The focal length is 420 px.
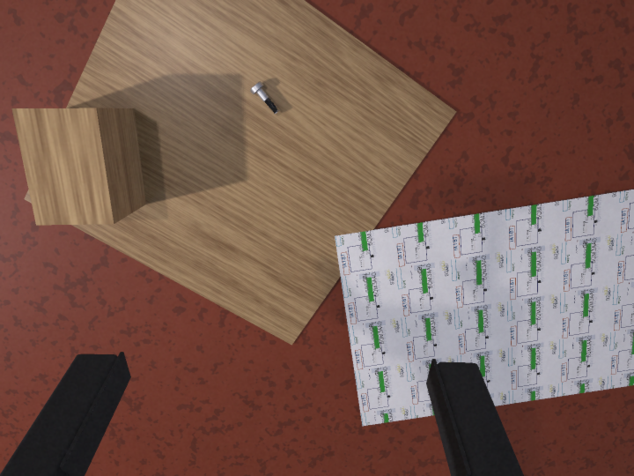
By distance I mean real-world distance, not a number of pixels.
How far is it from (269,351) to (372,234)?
153 mm

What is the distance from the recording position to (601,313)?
407 millimetres

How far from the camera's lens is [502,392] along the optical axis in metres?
0.43

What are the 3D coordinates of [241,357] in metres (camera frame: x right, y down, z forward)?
(-0.074, 0.117, 0.411)

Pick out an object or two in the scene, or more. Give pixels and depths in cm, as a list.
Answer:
- bolt [263,96]: 32.9 cm
- block [81,164]: 28.5 cm

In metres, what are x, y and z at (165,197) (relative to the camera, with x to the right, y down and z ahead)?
(-0.131, -0.034, 0.359)

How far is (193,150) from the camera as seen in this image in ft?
1.14

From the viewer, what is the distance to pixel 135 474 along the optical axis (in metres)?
0.45

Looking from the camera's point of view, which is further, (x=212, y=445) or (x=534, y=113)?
(x=212, y=445)

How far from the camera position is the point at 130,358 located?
407 mm

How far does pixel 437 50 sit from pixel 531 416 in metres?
0.38

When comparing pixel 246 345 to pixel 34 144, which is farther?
pixel 246 345

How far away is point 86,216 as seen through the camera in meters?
0.30

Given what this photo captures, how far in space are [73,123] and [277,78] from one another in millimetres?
151

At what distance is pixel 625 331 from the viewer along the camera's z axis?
414 mm

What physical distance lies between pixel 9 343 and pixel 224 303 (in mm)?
210

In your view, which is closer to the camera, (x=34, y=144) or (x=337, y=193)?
(x=34, y=144)

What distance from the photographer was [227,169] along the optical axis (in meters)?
0.35
